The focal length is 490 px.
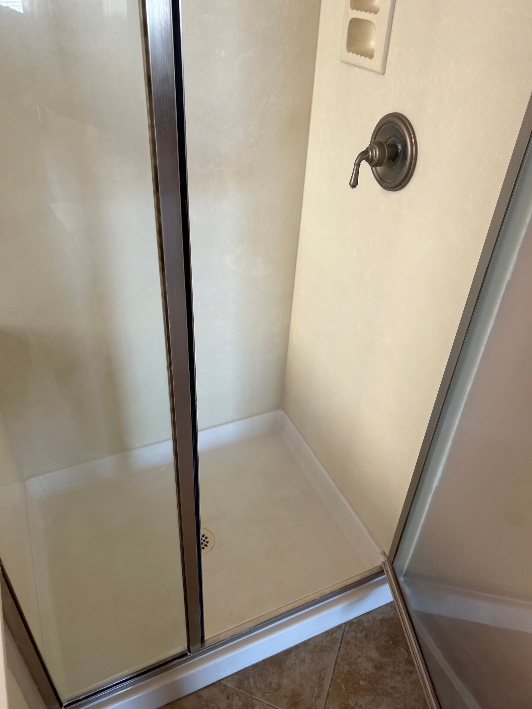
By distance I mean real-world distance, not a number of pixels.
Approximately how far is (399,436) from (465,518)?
263 millimetres

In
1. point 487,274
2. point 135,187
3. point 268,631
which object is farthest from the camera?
point 268,631

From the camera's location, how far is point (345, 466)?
64.3 inches

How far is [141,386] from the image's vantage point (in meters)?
0.90

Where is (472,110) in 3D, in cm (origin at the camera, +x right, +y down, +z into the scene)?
(38, -45, 90)

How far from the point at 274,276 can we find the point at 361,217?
0.47 meters

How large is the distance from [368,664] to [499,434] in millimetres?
817

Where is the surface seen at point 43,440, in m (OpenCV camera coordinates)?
(-0.48, 0.19, 1.07)

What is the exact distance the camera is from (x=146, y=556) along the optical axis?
42.0 inches

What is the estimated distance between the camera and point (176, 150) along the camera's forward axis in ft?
1.87

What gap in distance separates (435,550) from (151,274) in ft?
3.30

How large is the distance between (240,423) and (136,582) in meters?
0.92

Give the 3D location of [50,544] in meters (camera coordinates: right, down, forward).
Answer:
(-0.46, 0.41, 1.05)

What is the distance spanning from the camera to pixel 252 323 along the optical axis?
1.76 meters

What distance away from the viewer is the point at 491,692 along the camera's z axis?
1059mm

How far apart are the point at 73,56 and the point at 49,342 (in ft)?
1.76

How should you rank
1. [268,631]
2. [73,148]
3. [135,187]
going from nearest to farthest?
[135,187], [73,148], [268,631]

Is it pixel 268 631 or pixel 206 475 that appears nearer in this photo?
pixel 268 631

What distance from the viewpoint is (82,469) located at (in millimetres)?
1066

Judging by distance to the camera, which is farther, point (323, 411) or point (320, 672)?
point (323, 411)

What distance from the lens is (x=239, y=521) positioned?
1.67m

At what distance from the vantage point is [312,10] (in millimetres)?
1312

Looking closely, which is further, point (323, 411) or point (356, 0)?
point (323, 411)
